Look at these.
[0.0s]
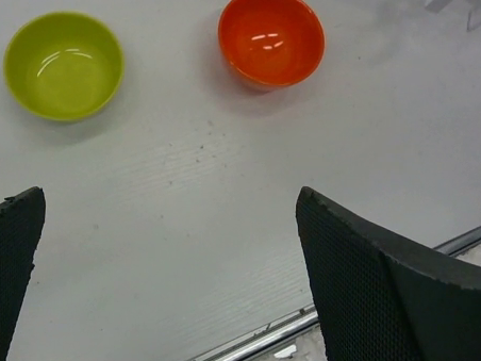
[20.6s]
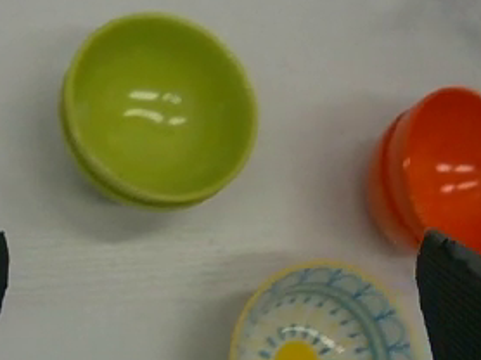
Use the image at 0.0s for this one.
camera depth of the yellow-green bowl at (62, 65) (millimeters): 433
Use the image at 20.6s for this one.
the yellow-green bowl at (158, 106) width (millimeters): 113
